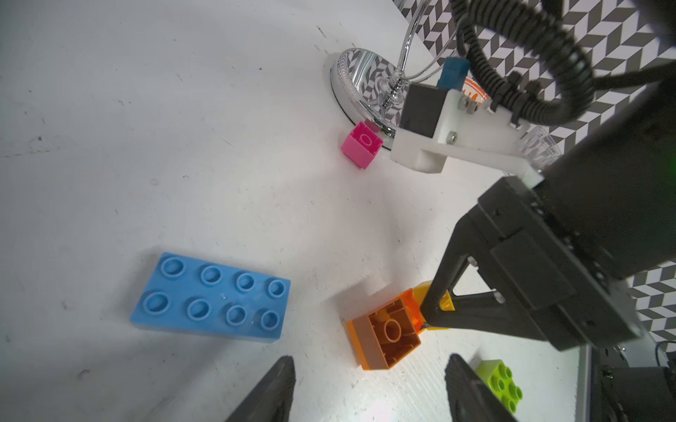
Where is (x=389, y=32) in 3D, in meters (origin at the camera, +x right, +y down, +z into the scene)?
(0.058, -0.341, 0.441)

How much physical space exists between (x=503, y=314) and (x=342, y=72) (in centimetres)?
27.5

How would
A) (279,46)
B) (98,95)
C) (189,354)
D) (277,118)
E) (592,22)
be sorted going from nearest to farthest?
1. (189,354)
2. (98,95)
3. (277,118)
4. (279,46)
5. (592,22)

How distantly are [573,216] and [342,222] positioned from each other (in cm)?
14.9

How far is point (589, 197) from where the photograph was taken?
91 millimetres

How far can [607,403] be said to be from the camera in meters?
0.285

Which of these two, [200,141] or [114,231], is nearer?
[114,231]

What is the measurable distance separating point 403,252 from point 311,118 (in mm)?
156

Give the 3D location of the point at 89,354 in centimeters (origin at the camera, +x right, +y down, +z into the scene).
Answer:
(-11.8, 5.2, 10.3)

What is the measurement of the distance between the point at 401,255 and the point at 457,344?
8.9 centimetres

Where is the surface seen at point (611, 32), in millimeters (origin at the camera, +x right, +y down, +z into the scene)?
(434, -318, 408)

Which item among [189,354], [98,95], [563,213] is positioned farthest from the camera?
[98,95]

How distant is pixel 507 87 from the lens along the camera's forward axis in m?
0.119

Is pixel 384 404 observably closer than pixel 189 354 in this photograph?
No

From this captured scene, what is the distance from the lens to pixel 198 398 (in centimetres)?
11.5

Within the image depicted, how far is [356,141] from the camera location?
229mm

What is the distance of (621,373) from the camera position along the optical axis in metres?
0.300

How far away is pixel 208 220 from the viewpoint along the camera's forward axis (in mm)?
150

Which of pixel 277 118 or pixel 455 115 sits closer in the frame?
pixel 455 115

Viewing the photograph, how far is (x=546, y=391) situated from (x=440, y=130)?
29.0 cm

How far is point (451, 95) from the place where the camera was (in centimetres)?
12.7

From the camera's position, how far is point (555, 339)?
9.6 centimetres
